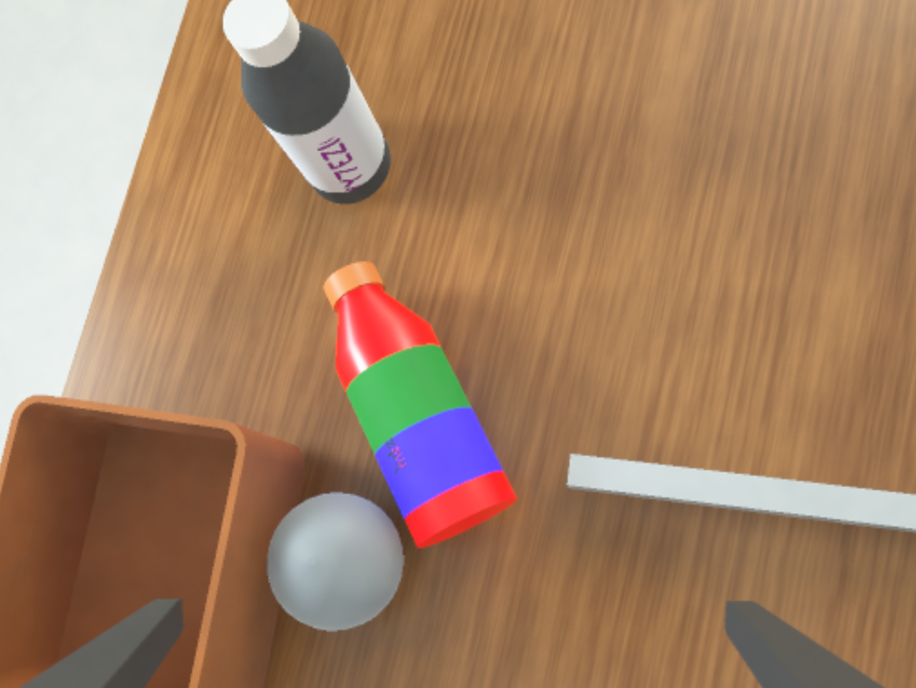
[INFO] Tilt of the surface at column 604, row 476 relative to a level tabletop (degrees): 0
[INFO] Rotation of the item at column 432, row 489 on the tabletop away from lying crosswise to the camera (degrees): 64
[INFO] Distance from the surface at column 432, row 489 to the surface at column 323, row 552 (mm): 57
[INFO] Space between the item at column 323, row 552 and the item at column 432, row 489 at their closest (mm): 6
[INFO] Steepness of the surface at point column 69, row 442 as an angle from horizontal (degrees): 90
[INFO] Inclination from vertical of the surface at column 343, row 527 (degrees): 53
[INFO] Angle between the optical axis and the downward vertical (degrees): 18
